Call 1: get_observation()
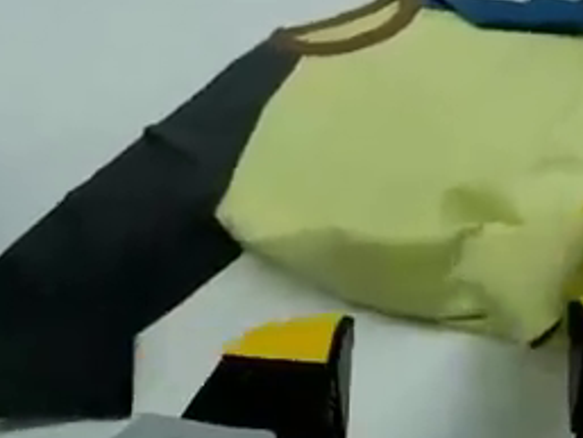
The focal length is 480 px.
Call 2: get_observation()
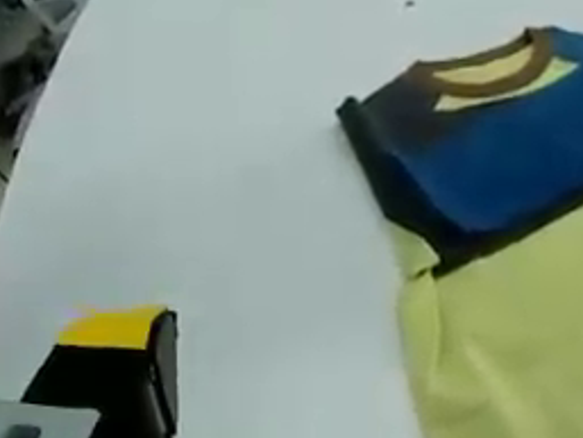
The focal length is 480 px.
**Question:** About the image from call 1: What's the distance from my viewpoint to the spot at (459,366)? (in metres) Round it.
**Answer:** Roughly 0.20 meters.

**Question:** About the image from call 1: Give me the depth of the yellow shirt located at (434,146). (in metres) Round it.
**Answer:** It's 0.27 meters away.

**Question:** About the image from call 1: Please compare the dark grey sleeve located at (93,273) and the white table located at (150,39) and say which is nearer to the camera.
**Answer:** The dark grey sleeve is closer.

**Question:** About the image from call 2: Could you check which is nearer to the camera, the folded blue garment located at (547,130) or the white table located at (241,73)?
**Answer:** The folded blue garment.

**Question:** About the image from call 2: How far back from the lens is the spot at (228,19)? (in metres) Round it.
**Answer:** 0.57 meters from the camera.

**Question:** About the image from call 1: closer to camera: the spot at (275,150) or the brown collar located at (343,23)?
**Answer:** The spot at (275,150), by the look of it.

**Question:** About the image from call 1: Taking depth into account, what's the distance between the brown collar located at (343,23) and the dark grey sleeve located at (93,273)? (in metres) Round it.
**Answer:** About 0.29 meters.

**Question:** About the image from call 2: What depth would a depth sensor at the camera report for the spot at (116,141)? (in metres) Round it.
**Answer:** I'd estimate 0.45 meters.

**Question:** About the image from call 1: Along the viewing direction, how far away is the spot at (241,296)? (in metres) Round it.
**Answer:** I'd say 0.25 meters.

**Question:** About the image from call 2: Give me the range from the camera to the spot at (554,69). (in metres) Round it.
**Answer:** The depth is 0.36 meters.

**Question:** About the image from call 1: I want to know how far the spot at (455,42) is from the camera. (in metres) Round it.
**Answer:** That's 0.34 meters.

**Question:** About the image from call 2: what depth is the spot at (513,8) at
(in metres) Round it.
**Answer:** Around 0.44 meters.

